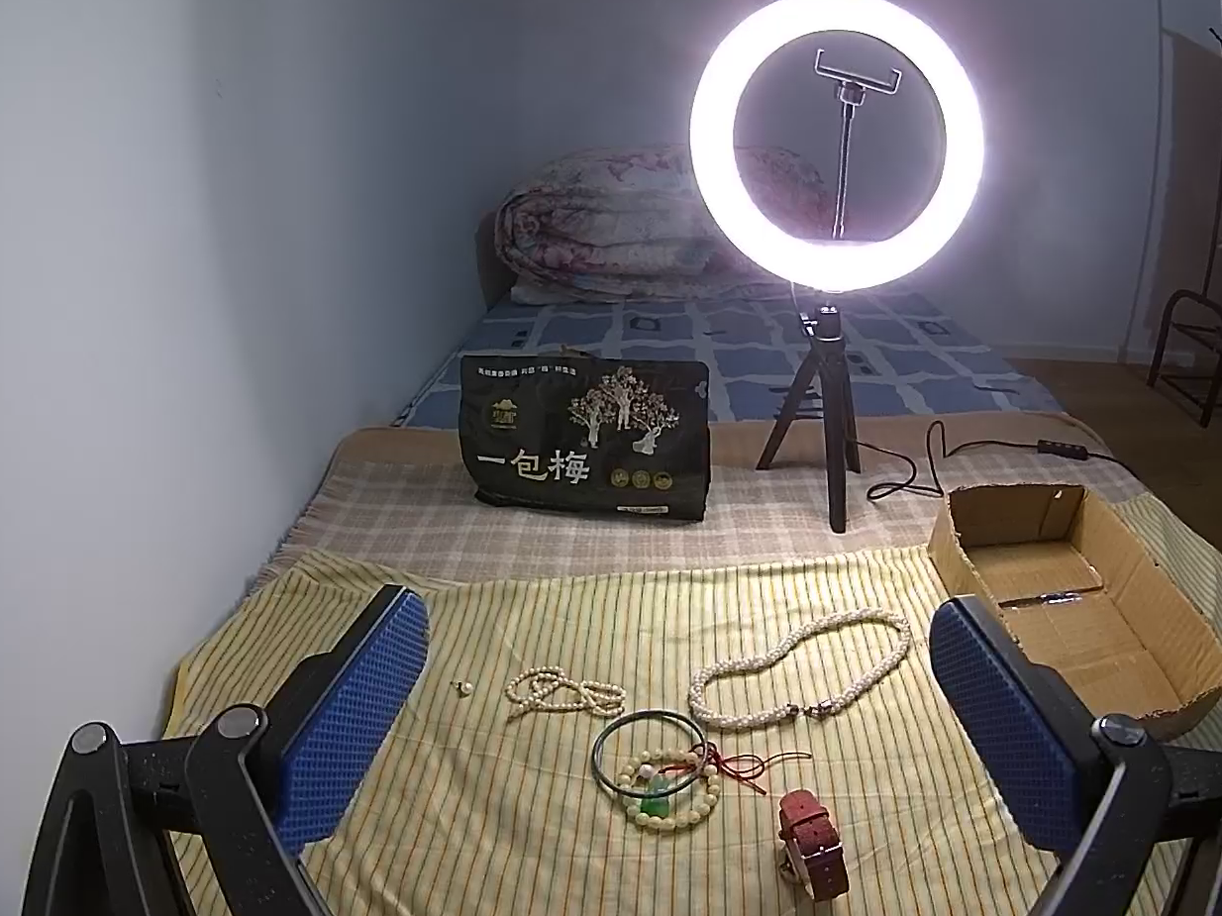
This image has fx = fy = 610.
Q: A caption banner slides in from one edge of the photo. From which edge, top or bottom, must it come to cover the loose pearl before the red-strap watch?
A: Top
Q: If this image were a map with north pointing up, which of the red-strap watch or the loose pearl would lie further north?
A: The loose pearl
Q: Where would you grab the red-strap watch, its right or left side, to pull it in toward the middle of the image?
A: Left
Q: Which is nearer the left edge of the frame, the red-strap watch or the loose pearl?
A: The loose pearl
